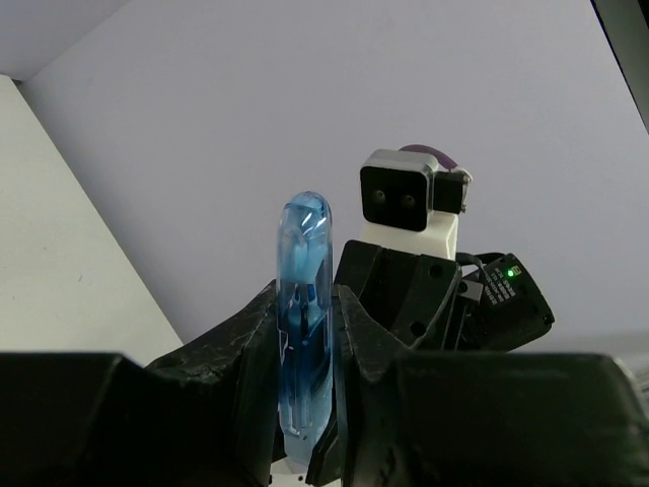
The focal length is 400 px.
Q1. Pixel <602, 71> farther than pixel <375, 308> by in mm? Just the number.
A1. 385

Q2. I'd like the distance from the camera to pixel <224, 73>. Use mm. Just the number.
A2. 676

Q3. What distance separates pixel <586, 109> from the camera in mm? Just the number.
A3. 618

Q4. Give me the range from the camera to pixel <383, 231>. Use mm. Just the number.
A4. 249

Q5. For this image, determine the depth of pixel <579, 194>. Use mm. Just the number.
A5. 646

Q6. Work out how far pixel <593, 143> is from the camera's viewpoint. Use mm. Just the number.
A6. 627

